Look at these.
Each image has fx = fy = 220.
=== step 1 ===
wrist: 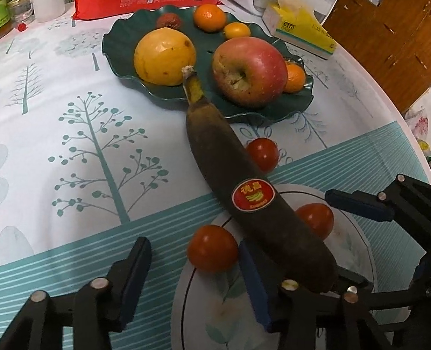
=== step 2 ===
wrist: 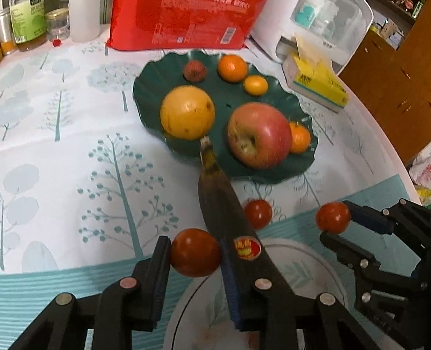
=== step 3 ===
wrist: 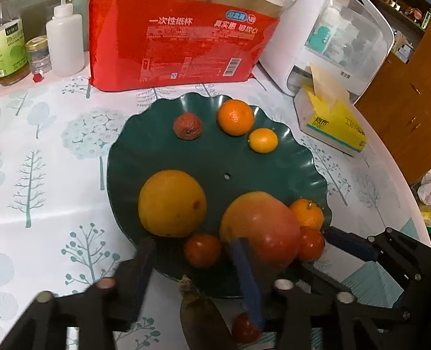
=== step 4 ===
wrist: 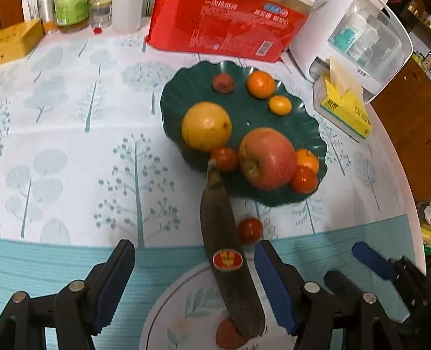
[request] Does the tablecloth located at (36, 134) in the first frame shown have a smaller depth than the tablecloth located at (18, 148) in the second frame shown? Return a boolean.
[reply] true
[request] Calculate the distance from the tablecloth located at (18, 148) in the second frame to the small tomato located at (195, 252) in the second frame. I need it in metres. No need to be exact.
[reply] 0.22
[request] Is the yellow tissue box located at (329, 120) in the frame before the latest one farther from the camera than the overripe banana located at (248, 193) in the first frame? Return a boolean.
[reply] true
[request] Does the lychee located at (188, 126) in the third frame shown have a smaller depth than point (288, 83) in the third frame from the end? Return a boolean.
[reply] true
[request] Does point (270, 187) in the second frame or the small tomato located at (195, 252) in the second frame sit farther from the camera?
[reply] point (270, 187) in the second frame
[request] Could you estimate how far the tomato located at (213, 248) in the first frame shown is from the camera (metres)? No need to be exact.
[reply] 0.11
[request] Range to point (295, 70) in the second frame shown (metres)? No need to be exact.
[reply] 0.36
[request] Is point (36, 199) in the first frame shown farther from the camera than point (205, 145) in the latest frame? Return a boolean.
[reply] false
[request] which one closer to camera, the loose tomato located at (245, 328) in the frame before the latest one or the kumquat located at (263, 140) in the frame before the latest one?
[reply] loose tomato
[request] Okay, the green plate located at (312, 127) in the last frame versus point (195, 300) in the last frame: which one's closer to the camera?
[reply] point (195, 300) in the last frame
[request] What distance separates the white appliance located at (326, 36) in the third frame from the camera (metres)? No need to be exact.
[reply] 0.35
